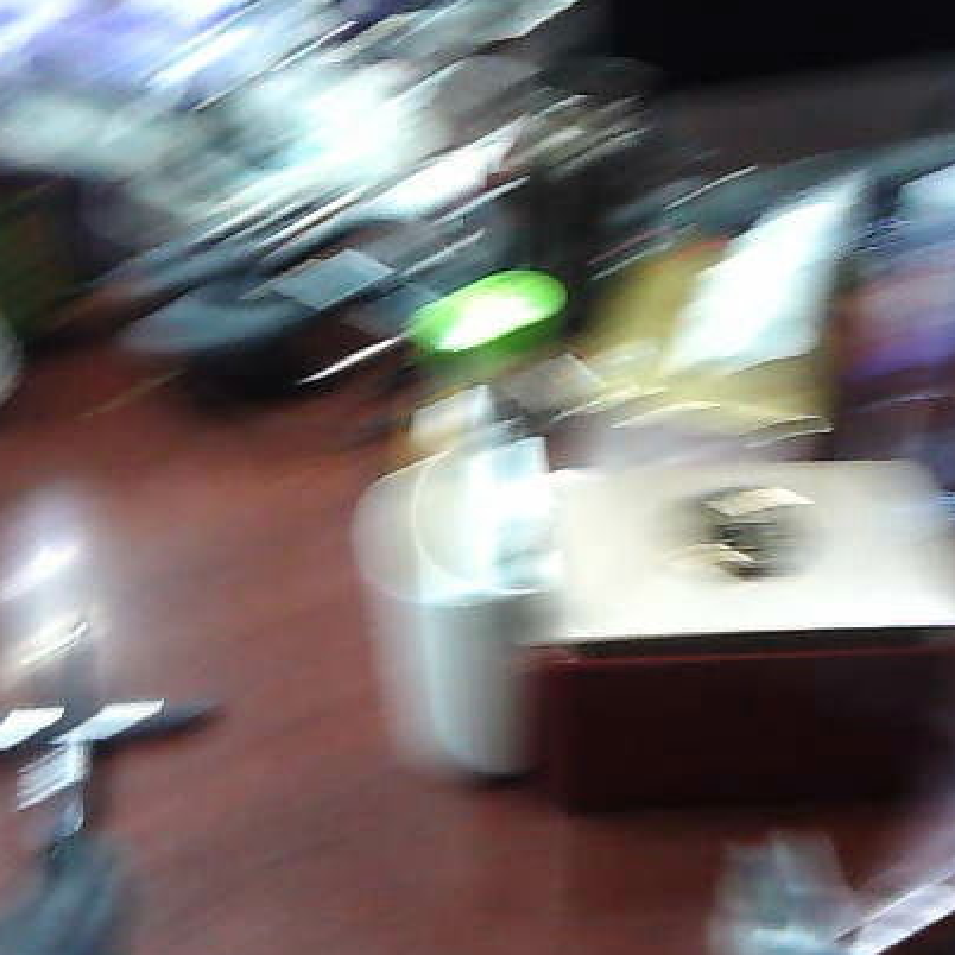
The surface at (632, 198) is 94mm above the table.
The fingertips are 261mm off the table.
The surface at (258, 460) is 0mm above the table.
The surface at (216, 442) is 0mm above the table.
